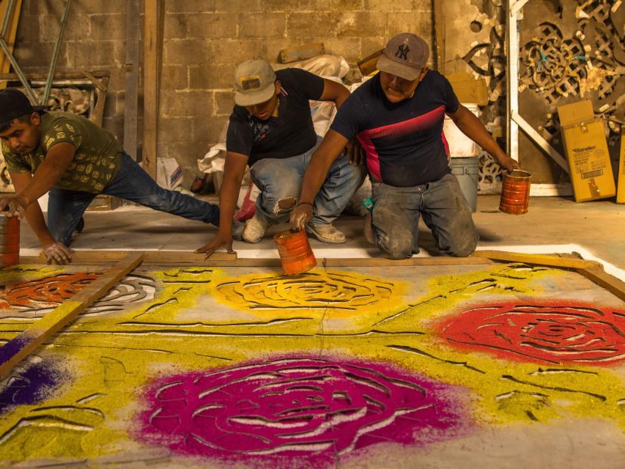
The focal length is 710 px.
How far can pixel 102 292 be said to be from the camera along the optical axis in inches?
117

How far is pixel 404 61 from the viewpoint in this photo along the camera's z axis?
3113mm

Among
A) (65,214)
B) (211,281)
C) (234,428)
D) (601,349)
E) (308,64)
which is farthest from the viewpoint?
(308,64)

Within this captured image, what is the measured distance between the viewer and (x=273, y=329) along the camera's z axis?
8.41ft

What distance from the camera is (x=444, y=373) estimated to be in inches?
84.1

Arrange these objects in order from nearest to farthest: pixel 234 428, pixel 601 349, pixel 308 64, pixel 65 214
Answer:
1. pixel 234 428
2. pixel 601 349
3. pixel 65 214
4. pixel 308 64

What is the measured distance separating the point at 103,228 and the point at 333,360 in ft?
9.72

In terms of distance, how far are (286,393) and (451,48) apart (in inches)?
189

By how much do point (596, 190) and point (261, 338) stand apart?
4.13 metres

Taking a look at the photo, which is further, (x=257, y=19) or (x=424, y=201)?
(x=257, y=19)

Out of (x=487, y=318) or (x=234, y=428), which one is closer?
(x=234, y=428)

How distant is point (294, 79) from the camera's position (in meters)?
3.79

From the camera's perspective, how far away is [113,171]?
3.99 meters

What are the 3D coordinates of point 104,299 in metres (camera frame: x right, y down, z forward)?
(-0.87, 0.27, 2.94)

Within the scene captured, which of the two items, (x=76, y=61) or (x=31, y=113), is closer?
(x=31, y=113)

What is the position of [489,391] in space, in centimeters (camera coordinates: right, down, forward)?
(50, 44, 200)

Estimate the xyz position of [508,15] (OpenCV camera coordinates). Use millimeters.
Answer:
(1651, -1839, 5952)

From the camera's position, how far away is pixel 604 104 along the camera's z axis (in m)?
5.96

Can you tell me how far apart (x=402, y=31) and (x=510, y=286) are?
3732mm

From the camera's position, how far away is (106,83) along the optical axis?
614 centimetres

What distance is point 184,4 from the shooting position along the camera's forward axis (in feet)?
20.7

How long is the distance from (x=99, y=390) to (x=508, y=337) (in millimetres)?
1351

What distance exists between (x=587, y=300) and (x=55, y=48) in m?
4.78
